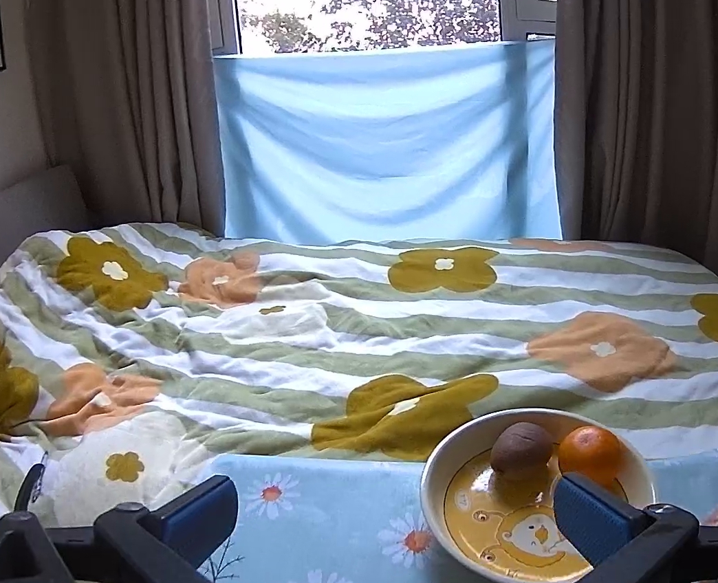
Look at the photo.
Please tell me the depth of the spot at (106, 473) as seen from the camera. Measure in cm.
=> 69.6 centimetres
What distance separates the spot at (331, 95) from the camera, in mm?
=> 1556 millimetres
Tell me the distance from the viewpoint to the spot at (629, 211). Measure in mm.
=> 1409 millimetres
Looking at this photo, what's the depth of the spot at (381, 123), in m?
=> 1.570 metres
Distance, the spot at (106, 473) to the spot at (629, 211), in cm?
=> 151.2 centimetres
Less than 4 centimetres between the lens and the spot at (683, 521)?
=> nope
